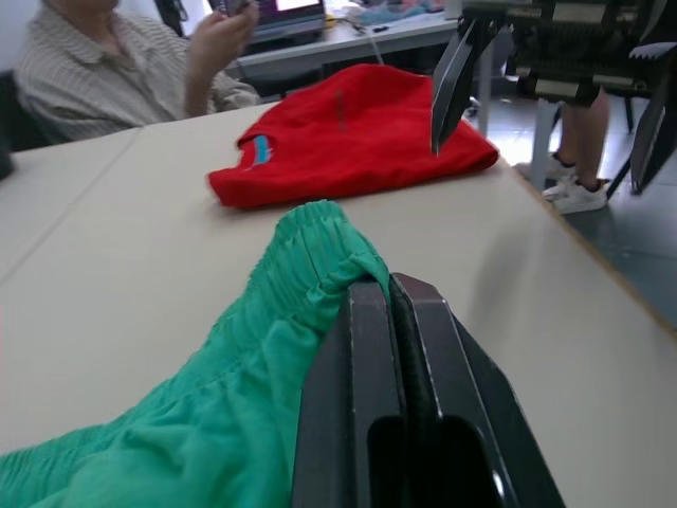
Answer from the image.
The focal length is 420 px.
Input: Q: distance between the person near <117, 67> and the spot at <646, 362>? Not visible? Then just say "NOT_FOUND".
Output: 91.6 cm
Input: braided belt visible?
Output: No
